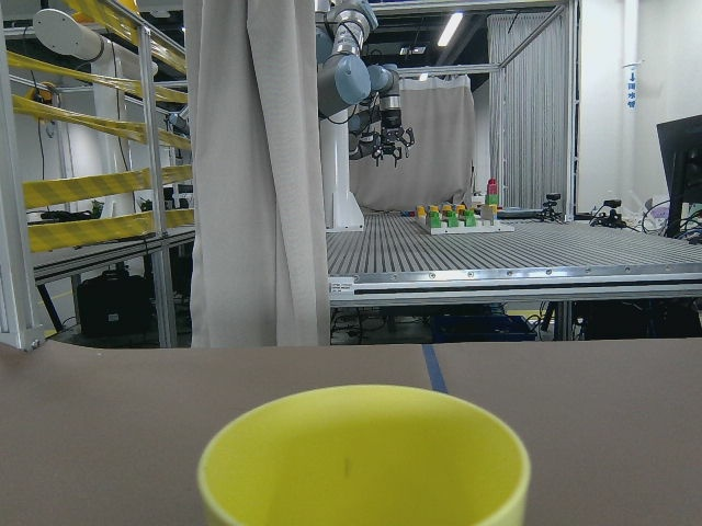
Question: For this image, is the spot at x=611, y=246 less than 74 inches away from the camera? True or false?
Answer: true

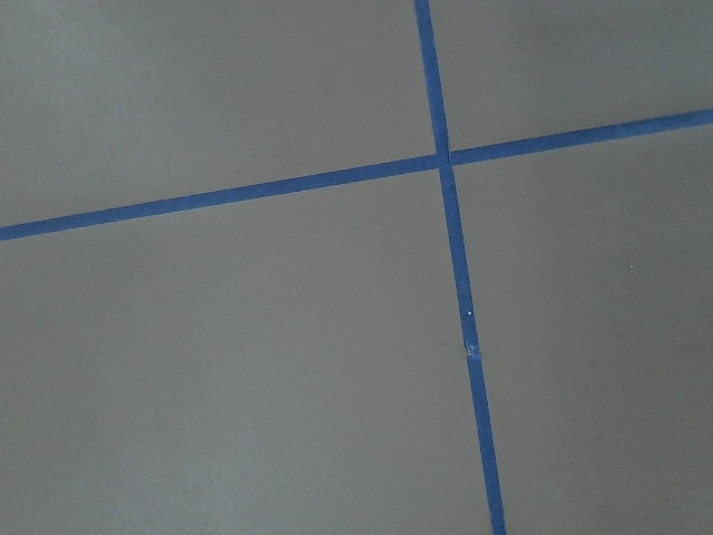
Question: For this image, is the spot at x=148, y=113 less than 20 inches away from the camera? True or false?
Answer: true

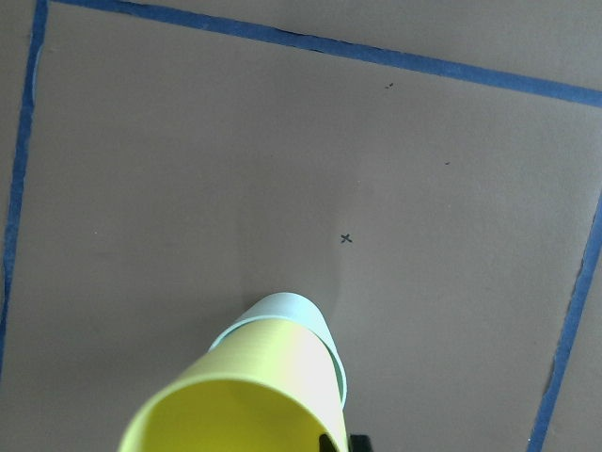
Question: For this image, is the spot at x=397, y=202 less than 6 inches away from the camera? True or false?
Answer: false

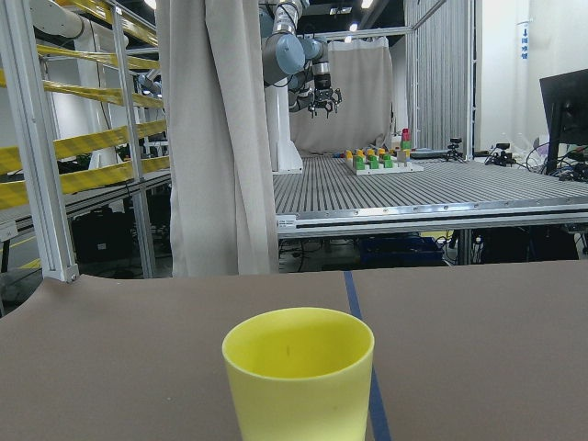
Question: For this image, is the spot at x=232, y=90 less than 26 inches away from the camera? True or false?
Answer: false

